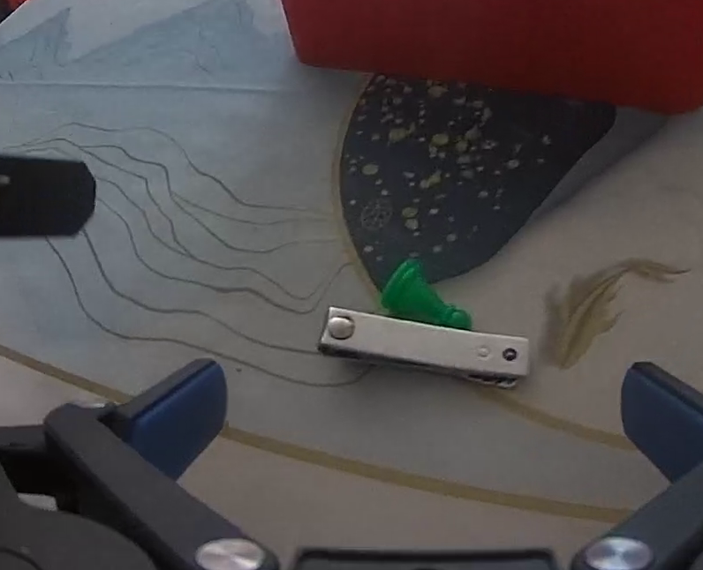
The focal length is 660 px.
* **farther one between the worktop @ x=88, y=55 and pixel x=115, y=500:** the worktop @ x=88, y=55
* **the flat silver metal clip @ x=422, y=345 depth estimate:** 17.9 cm
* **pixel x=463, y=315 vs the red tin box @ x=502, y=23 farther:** the red tin box @ x=502, y=23
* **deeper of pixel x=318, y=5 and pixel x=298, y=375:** pixel x=318, y=5
